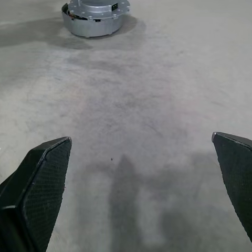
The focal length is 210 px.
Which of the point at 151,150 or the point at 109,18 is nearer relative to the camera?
the point at 151,150

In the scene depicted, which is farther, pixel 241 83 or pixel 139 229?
pixel 241 83

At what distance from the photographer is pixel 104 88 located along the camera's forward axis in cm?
22.1

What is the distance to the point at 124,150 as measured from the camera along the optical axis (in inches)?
6.76

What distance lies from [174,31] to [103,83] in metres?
0.153

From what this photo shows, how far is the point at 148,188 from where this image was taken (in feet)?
0.495

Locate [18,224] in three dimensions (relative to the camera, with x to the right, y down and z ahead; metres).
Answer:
(-0.030, 0.028, 0.057)

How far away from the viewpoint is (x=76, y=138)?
0.180 metres

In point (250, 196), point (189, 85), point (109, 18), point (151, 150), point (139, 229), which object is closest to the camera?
point (250, 196)

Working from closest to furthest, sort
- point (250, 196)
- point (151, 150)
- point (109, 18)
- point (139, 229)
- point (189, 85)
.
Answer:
1. point (250, 196)
2. point (139, 229)
3. point (151, 150)
4. point (189, 85)
5. point (109, 18)

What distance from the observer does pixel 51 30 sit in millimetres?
307

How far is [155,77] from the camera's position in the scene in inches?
9.15

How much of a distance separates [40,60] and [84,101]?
0.099 m

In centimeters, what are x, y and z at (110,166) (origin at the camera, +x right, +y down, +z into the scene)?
(-1.3, 3.2, 16.3)

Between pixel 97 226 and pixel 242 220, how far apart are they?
91 mm

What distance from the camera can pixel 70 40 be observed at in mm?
288

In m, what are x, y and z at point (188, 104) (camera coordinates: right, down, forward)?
(0.061, -0.021, 0.205)

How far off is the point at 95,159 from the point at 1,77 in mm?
163

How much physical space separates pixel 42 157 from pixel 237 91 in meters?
0.213

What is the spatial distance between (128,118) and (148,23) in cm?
19.7

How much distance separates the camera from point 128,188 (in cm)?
15.1

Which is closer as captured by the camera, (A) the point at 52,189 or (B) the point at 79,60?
(A) the point at 52,189

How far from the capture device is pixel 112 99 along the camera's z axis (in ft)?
0.689
